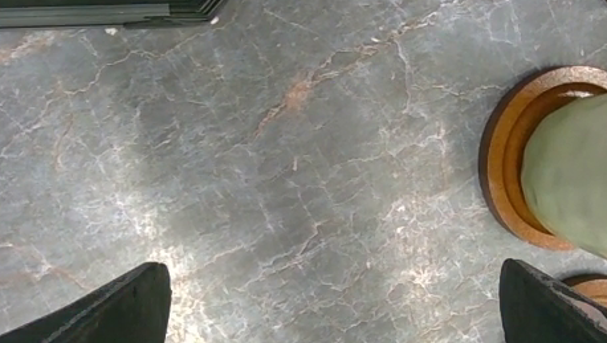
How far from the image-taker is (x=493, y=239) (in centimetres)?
33.8

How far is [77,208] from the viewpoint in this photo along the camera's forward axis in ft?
0.97

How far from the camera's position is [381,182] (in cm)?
32.1

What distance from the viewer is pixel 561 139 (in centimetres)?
28.5

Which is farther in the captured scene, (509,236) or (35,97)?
(509,236)

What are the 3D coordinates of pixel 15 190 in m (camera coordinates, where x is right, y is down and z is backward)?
(-0.141, 0.010, -0.289)

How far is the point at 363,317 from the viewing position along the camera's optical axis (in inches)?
13.03

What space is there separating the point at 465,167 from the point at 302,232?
4.01 inches

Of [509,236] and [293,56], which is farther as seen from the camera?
[509,236]

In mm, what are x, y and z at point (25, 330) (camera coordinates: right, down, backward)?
(-48, 28, -100)

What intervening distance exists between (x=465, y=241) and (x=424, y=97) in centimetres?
9.0

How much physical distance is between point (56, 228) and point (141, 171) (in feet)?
0.17

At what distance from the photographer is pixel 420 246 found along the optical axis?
0.33m

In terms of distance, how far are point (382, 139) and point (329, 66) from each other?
4.9cm

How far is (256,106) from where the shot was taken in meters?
0.30

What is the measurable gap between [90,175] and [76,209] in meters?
0.02

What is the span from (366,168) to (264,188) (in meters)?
0.06

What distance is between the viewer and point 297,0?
300 mm

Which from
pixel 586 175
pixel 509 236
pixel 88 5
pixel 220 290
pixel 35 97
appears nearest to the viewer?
pixel 88 5

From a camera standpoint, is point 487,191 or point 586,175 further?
point 487,191

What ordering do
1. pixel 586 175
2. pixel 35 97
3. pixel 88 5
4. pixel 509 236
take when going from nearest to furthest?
1. pixel 88 5
2. pixel 586 175
3. pixel 35 97
4. pixel 509 236

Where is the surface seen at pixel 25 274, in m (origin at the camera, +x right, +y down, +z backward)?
(-0.140, 0.053, -0.295)

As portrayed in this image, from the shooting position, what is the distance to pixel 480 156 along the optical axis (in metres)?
0.33
